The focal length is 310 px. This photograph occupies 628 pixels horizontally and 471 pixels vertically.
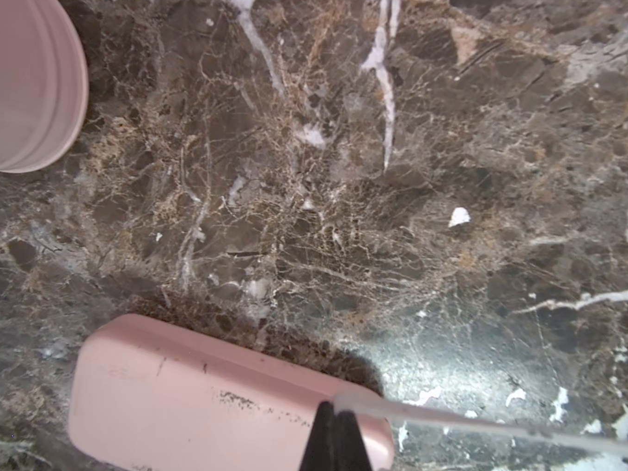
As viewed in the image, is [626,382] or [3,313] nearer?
[626,382]

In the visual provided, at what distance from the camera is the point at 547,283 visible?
0.502ft

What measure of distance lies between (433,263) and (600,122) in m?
0.097

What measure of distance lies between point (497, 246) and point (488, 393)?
7.9 centimetres

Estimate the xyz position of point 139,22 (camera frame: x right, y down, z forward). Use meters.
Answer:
(-0.082, -0.095, 0.155)

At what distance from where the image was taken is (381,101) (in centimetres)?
14.8

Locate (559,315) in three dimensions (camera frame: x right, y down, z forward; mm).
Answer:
(130, 40, 155)

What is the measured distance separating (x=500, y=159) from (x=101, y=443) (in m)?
0.240

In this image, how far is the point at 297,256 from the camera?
0.166 m

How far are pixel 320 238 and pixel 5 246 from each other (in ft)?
0.585

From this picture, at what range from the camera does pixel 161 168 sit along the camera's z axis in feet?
0.546

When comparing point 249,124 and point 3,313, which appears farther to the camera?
point 3,313

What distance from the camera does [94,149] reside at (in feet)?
0.553

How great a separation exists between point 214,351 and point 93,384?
0.057 meters

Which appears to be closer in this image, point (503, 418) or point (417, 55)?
point (417, 55)

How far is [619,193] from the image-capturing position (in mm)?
141

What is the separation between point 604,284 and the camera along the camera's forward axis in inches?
5.89

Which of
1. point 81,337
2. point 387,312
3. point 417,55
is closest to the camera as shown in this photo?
point 417,55

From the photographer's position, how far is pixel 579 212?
14.5 cm

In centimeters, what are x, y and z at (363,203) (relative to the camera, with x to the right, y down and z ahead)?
(2.6, -1.5, 15.7)

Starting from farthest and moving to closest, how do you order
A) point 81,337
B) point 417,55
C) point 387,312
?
1. point 81,337
2. point 387,312
3. point 417,55

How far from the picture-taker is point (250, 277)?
17.2 cm

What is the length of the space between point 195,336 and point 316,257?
78 mm
